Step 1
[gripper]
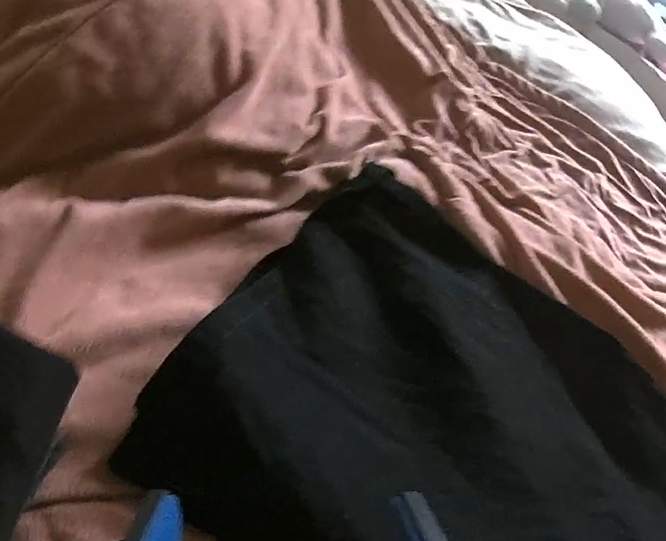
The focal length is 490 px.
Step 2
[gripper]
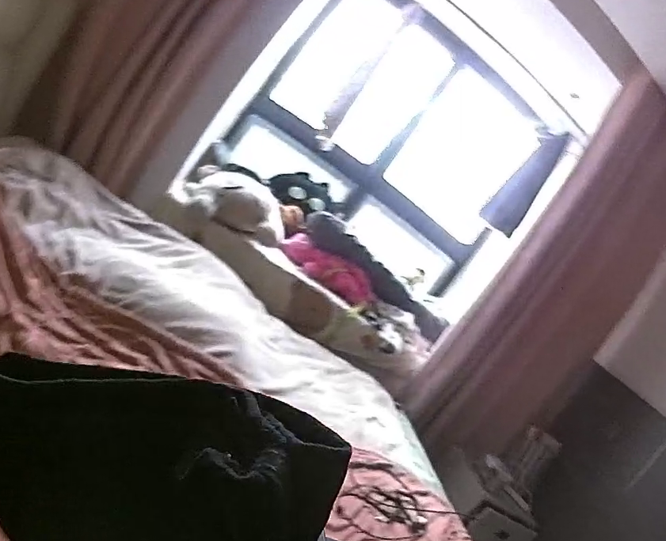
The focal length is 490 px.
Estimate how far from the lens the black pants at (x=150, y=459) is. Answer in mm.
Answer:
105
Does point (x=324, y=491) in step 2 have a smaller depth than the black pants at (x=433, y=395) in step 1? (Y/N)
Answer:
Y
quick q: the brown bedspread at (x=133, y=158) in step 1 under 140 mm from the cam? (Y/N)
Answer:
N
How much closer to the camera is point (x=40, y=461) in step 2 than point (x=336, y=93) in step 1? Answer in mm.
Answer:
293
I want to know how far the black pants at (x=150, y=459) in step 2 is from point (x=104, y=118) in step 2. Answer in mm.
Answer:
1554
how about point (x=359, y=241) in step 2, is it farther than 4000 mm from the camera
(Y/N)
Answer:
N
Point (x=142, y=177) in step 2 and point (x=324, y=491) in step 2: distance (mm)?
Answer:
1610
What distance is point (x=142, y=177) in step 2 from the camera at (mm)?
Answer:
1531
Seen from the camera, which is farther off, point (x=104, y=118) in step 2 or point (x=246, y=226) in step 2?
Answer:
point (x=246, y=226) in step 2
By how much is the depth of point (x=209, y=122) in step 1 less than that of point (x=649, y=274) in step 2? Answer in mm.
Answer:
1557
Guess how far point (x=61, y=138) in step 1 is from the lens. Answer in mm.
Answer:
266
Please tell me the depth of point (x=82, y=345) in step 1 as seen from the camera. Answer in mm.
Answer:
210
